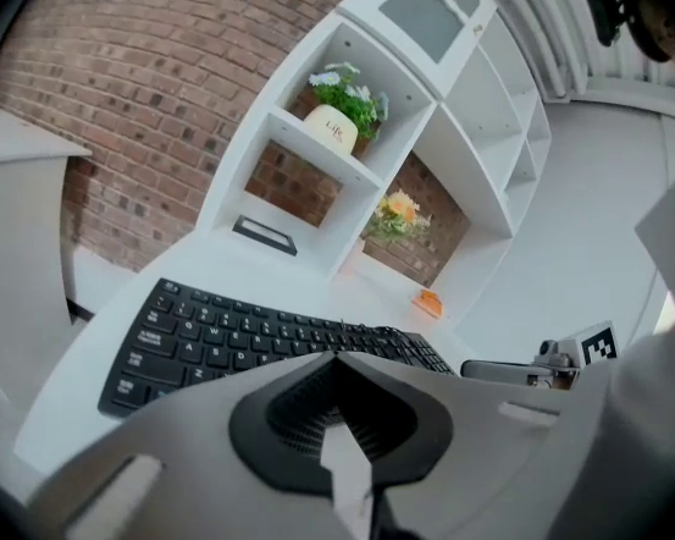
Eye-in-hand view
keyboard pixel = x=238, y=336
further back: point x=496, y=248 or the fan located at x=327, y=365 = Fan not visible
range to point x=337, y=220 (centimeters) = 47.9
